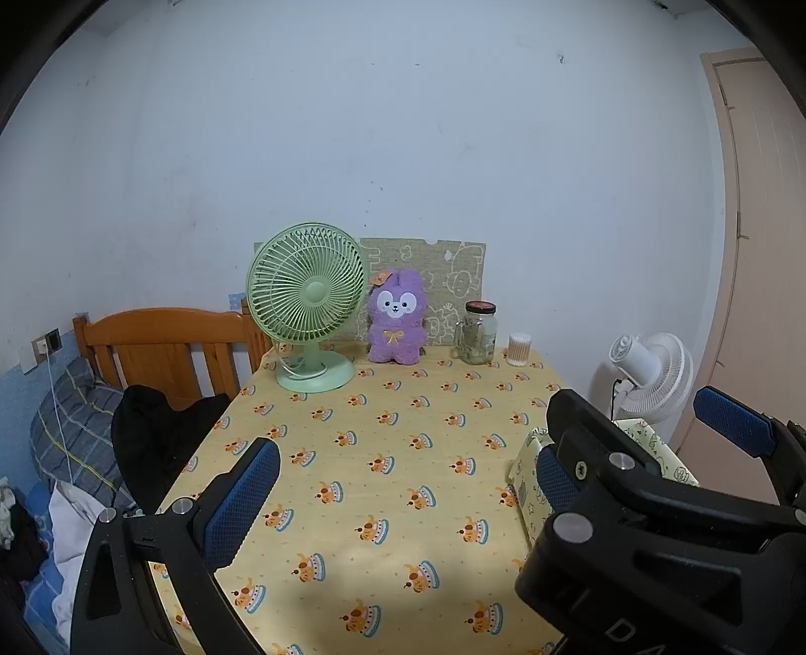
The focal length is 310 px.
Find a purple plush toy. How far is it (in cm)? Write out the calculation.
Position in the image: (398, 303)
Opposite edges: (397, 271), (397, 362)
Apparent size = 362 - 271 = 91 px
Actual size ≈ 21.6 cm
Depth = focal length · actual size / apparent size = 310 · 21.6 / 91 = 73.6 cm
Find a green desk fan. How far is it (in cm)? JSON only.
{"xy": [306, 282], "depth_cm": 47.0}
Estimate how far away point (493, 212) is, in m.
0.700
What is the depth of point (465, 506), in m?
0.351
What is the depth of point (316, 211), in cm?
68.1
